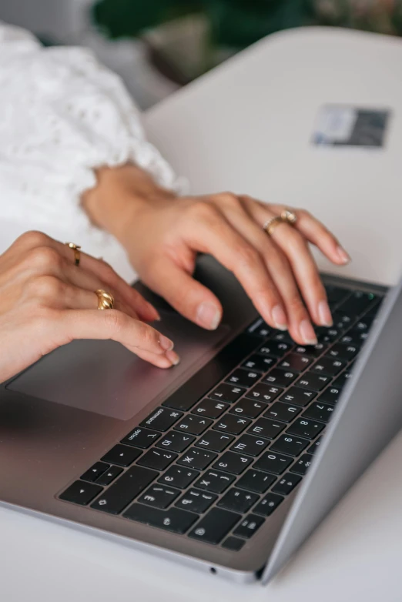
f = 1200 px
Tell me the distance from the viewpoint to the black keyboard key near column 212, row 372. Answer in a sentence. Answer: Looking through the camera, the black keyboard key near column 212, row 372 is about 0.778 m away.
Report the longest visible dimension of the laptop trackpad near column 113, row 370. Answer in a sentence. Answer: The longest side of the laptop trackpad near column 113, row 370 is approximately 0.148 m.
Is the laptop trackpad near column 113, row 370 nearer the camera than the shift key near column 125, row 489, or is it the reverse? Answer in a sentence. Answer: Between the laptop trackpad near column 113, row 370 and the shift key near column 125, row 489, the one closer to the camera is the shift key.
Any idea how far the laptop trackpad near column 113, row 370 is from the laptop keyboard near column 232, row 433? Answer in a sentence. Answer: Going straight from the laptop trackpad near column 113, row 370 to the laptop keyboard near column 232, row 433 covers 0.112 m.
distance from camera to the laptop keyboard near column 232, row 433? Answer in a sentence. Answer: From the viewpoint of this photo, the laptop keyboard near column 232, row 433 is 0.715 m away.
